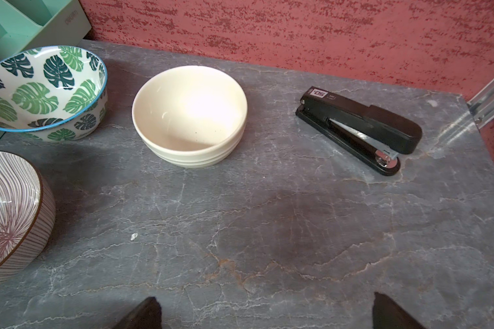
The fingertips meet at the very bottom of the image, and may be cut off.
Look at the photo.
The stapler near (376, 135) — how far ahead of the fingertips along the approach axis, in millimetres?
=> 193
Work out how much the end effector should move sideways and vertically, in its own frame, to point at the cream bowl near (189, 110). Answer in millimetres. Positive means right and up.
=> -92, 42
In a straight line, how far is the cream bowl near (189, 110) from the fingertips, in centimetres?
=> 24
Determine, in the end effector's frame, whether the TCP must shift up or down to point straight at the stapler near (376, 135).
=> up
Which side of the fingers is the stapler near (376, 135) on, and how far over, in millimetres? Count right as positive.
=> 132
